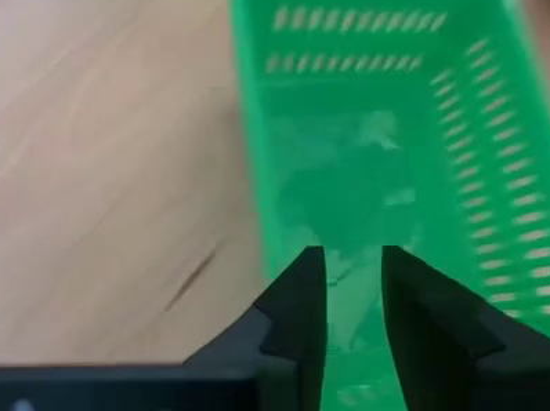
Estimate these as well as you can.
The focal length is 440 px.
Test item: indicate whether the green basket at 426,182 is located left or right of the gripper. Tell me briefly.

Confirmed: right.

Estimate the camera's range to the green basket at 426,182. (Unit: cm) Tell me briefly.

Somewhere near 20.4cm.

